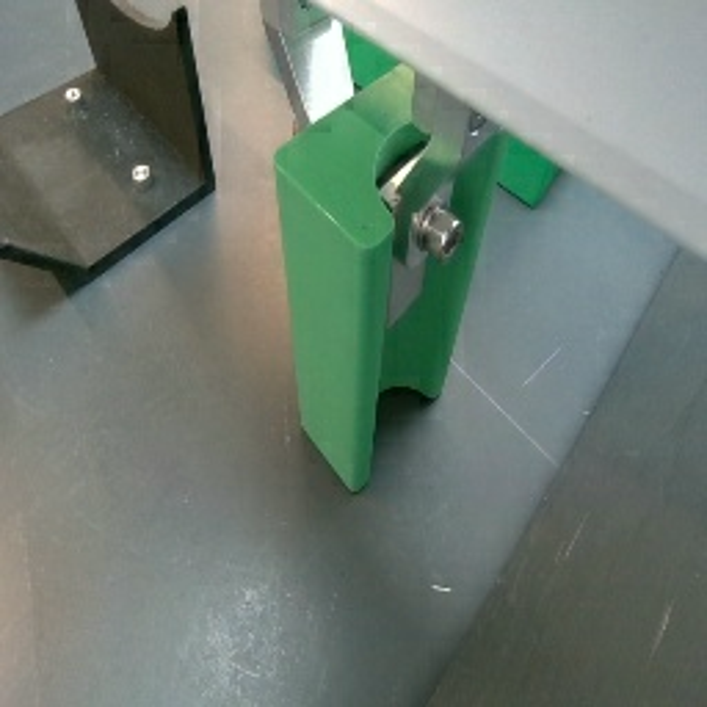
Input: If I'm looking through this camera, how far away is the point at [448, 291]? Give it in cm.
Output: 16.7 centimetres
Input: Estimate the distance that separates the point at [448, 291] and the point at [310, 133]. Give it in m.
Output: 0.074 metres
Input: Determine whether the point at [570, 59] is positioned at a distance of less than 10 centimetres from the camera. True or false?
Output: true
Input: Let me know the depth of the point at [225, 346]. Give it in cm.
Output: 20.2 centimetres
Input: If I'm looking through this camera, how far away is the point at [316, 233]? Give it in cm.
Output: 11.4 centimetres
